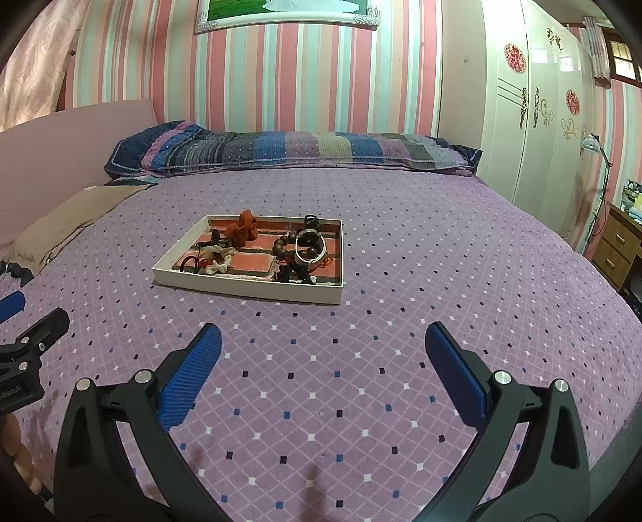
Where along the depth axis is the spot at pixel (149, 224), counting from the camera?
60.0 centimetres
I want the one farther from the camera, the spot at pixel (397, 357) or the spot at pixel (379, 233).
the spot at pixel (379, 233)
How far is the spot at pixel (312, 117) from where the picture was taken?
161.0 centimetres
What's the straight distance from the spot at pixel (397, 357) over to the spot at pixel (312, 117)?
175.0 centimetres
